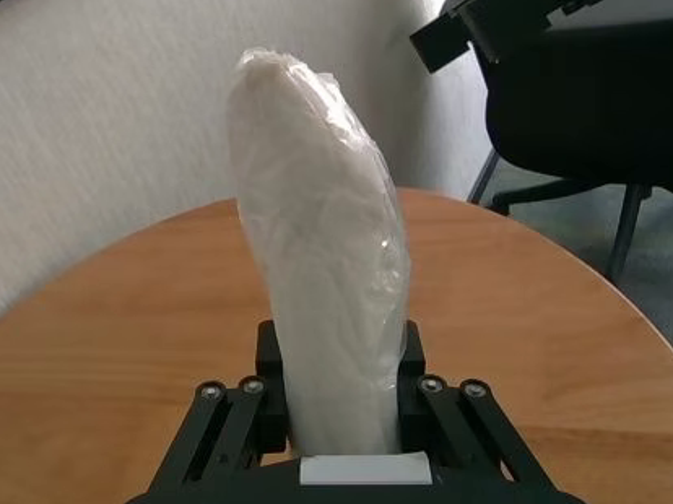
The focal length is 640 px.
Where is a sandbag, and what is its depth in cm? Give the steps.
Pixel: (322, 254)
Endpoints: (258, 267), (405, 231)
Size in pixels = sqrt((405 - 258)**2 + (267 - 231)**2) = 151 px
Actual size ~ 3.7 cm
Depth = focal length * actual size / size in pixels = 640 * 3.7 / 151 = 15.7 cm
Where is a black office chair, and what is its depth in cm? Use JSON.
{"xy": [664, 98], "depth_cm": 97.8}
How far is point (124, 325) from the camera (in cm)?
52.3
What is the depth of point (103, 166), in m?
0.686
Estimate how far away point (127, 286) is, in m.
0.562
